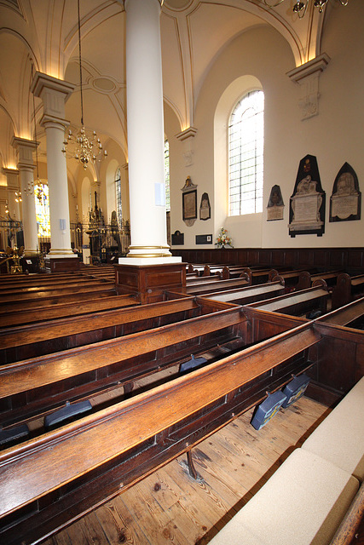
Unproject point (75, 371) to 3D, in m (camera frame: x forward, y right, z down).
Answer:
(1.46, -0.60, 0.56)

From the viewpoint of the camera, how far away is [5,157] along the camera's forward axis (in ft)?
47.1

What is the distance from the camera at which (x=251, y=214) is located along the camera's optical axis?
912cm

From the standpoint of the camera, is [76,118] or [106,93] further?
[76,118]

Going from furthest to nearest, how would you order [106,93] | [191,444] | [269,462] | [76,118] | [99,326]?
1. [76,118]
2. [106,93]
3. [99,326]
4. [269,462]
5. [191,444]

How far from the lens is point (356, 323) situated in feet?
8.70

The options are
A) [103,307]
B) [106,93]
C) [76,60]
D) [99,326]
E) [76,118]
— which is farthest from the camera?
[76,118]

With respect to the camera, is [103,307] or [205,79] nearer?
[103,307]

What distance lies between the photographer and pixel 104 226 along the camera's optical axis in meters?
13.5

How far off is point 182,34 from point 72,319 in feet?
33.6

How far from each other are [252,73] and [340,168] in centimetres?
452

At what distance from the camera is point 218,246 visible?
9.84 metres

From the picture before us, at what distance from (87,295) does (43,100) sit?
6.14 m

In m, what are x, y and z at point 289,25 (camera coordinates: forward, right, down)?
(6.64, 2.73, -6.27)

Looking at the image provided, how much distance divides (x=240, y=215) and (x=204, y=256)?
6.96 feet

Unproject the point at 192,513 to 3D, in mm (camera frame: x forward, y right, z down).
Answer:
(1342, 52, 1240)

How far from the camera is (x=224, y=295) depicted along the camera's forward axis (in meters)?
3.32

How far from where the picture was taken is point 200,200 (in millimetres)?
10414

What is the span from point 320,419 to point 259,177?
8.30 m

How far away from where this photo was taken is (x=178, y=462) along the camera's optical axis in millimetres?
1674

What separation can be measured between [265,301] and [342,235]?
490 cm

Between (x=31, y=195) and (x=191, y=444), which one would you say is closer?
(x=191, y=444)

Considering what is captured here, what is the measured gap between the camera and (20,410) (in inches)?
63.3
